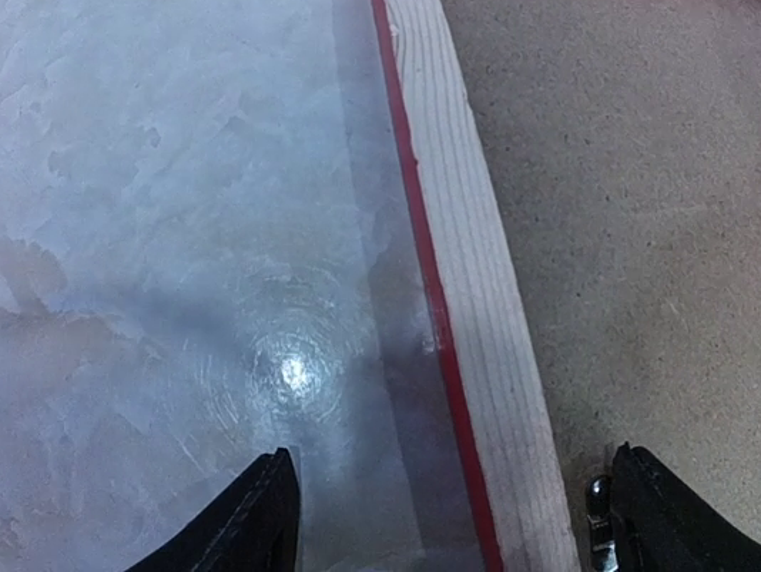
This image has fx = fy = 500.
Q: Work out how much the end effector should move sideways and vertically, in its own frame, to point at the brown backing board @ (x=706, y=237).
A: Move the gripper 6.9 cm right and 3.1 cm up.
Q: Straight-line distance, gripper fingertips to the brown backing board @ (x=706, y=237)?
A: Around 8.9 cm, I'd say.
